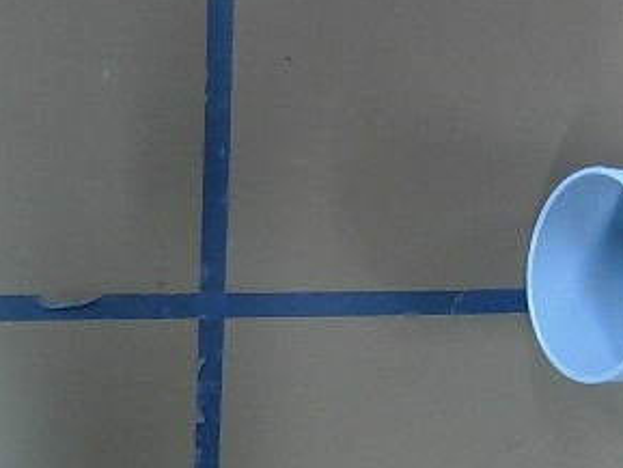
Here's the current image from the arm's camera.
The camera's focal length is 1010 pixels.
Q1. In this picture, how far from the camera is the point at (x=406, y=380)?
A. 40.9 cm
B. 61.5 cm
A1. A

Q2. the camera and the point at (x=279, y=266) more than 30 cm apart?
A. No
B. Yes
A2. B

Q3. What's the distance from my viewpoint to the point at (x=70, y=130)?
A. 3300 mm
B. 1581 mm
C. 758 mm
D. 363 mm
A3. D

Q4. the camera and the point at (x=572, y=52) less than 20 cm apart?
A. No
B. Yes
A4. A

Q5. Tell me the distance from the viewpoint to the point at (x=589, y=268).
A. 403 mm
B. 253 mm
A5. A

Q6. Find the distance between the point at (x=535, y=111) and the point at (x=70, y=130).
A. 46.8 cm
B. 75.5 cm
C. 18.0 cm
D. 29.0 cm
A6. C

